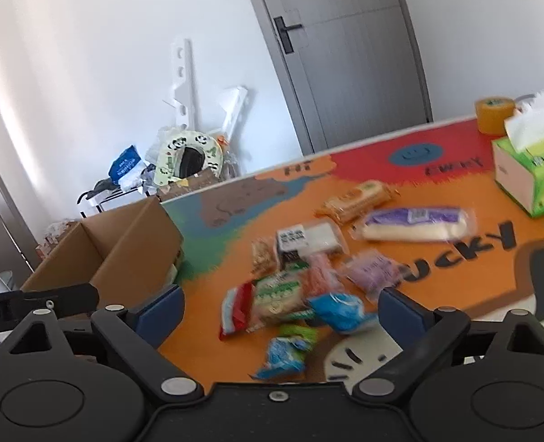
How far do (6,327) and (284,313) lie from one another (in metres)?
0.220

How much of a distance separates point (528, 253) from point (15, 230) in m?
3.209

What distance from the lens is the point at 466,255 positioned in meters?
0.291

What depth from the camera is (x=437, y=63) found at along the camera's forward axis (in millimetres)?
1483

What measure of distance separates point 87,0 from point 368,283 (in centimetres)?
237.4

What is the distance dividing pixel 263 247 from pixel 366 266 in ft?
0.458

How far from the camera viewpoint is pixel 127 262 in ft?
1.078

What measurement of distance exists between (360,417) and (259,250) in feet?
1.139

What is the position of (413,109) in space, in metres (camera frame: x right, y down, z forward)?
(0.876, -0.688, 1.888)

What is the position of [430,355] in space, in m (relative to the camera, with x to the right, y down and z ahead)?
(0.035, 0.031, 0.066)

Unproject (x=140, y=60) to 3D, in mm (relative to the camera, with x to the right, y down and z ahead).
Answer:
(-827, -992, 1826)

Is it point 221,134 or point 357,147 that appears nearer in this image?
point 357,147

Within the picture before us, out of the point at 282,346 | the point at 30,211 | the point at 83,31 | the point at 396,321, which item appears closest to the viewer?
the point at 396,321

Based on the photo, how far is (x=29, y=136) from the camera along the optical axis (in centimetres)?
210.8

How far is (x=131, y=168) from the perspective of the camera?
2116 mm

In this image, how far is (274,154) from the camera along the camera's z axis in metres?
2.093

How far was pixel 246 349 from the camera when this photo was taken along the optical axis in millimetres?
291

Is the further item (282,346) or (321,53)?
(321,53)

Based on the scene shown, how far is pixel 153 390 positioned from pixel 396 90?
2.113 metres

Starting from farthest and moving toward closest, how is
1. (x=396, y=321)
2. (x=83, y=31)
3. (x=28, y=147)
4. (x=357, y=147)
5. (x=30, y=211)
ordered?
(x=30, y=211), (x=28, y=147), (x=83, y=31), (x=357, y=147), (x=396, y=321)

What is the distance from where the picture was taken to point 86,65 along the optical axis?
1.835 meters

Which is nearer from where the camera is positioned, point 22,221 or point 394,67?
point 394,67

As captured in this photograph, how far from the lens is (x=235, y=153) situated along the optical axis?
6.849 ft
